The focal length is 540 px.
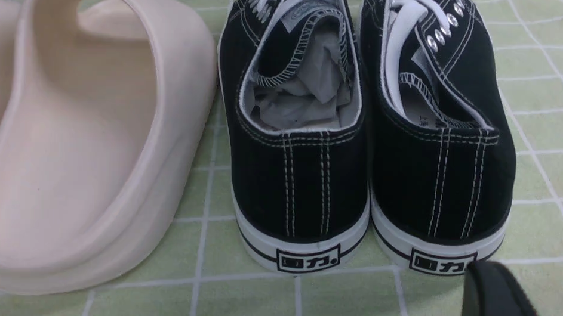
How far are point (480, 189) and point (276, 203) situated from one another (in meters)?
0.086

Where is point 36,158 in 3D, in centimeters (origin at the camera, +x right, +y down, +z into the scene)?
(-13.0, 0.0, 29.8)

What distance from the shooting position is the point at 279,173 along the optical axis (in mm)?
222

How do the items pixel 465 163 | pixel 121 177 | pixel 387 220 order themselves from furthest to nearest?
1. pixel 121 177
2. pixel 387 220
3. pixel 465 163

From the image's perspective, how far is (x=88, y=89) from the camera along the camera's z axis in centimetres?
35.0

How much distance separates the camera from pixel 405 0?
271 mm

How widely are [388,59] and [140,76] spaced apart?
0.604 ft

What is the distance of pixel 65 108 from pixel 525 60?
31.4 cm

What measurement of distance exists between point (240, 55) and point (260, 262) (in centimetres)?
10.5

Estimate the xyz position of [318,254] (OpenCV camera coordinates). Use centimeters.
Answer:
(1.7, 4.5, 25.2)

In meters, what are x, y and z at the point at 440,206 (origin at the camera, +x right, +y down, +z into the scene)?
(0.068, 0.021, 0.226)

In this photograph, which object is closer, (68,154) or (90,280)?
(90,280)

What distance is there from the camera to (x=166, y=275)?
26.8 centimetres

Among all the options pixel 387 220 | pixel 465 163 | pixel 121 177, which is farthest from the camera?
pixel 121 177

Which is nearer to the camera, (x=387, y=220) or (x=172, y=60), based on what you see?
(x=387, y=220)

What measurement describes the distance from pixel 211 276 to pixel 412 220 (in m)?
0.101

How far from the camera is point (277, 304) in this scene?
0.251 meters

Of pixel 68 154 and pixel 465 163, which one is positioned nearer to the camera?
pixel 465 163

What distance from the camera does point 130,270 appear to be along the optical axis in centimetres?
27.1

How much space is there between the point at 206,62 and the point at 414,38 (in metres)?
0.155

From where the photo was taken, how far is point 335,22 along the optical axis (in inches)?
10.83

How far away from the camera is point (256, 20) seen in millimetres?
288

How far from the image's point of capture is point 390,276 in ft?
0.847
